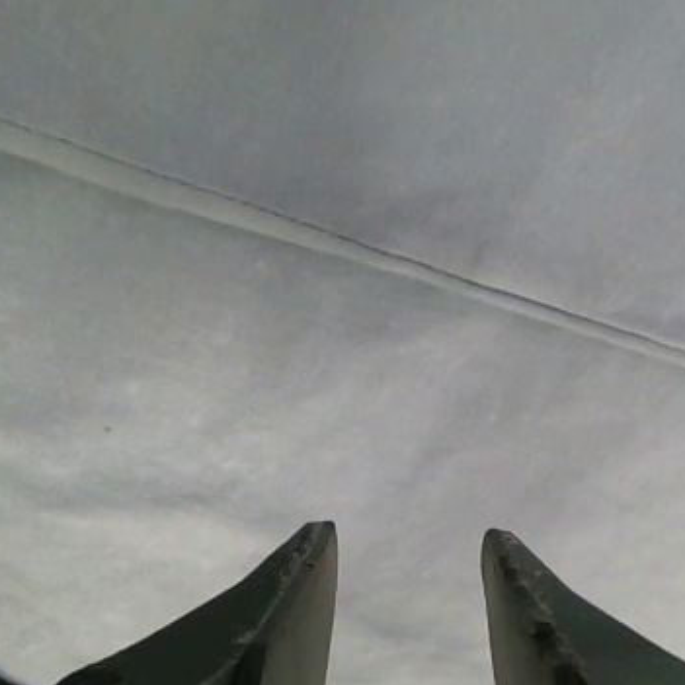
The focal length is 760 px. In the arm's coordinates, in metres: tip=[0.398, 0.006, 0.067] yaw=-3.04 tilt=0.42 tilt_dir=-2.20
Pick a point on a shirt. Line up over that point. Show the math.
Shirt: at (436, 223)
Where the gripper would land: (353, 413)
Offset right in the image ≈ 0.020 m
Offset up in the image ≈ 0.047 m
Image right, in the arm's axes = (cos(yaw), sin(yaw)) = (cos(-3.04), sin(-3.04)) = (-0.995, -0.101)
Image up, in the arm's axes = (-sin(yaw), cos(yaw)) = (0.101, -0.995)
Move = offset right · image right + offset up · image up = 0.020 · (-0.995, -0.101) + 0.047 · (0.101, -0.995) = (-0.015, -0.049) m
New position = tip + move = (0.398, 0.006) + (-0.015, -0.049) = (0.383, -0.043) m
Length of the move = √((-0.015)² + (-0.049)²) = 0.051 m
Lined up already (within 0.02 m)? 0.051 ≥ 0.02, so no
